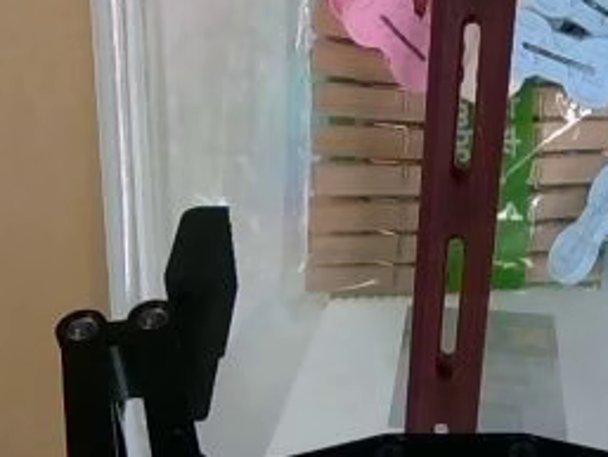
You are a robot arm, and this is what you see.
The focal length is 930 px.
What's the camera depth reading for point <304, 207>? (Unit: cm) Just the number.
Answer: 36.8
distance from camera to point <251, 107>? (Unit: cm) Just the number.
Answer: 36.6
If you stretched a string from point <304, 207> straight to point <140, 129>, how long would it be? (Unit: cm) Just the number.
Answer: 12.9
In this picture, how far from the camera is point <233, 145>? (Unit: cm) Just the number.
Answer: 37.2
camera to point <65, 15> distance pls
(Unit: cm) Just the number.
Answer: 44.0
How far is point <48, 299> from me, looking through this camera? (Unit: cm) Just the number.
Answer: 50.7
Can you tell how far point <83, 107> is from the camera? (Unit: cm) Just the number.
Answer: 45.7
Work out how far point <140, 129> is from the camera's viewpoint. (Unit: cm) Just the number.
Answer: 24.8
